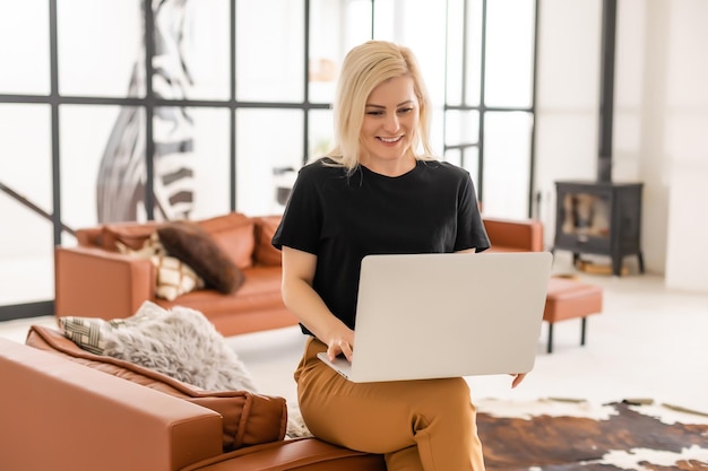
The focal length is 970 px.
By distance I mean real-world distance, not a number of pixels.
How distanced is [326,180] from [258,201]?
5198 millimetres

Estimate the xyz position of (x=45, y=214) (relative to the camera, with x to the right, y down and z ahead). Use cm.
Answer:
(-201, -14, 632)

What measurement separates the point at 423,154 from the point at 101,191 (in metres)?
4.52

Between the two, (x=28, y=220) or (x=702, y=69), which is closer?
(x=28, y=220)

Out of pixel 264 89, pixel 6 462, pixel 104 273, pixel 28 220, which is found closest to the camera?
pixel 6 462

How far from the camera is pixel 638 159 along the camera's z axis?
28.1ft

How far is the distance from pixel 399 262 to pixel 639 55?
7166mm

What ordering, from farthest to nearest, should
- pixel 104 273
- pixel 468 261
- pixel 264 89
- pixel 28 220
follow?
pixel 264 89
pixel 28 220
pixel 104 273
pixel 468 261

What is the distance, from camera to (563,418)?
13.8ft

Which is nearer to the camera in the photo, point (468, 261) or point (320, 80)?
point (468, 261)

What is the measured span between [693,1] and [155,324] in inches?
254

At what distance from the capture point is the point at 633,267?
28.2ft

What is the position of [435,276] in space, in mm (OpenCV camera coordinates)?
(168, 83, 1980)

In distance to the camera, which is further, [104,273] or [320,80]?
[320,80]

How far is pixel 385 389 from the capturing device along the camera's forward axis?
215cm

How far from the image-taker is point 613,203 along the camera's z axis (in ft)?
27.0

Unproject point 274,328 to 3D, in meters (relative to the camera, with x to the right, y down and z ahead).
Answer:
(-0.43, 0.50, 5.27)

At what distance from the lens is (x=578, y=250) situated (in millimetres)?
8523

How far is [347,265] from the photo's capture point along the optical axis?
2.34 meters

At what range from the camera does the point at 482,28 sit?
29.2ft

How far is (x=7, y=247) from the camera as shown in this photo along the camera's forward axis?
6.17m

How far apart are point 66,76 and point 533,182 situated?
4772 millimetres

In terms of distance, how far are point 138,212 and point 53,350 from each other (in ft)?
14.3
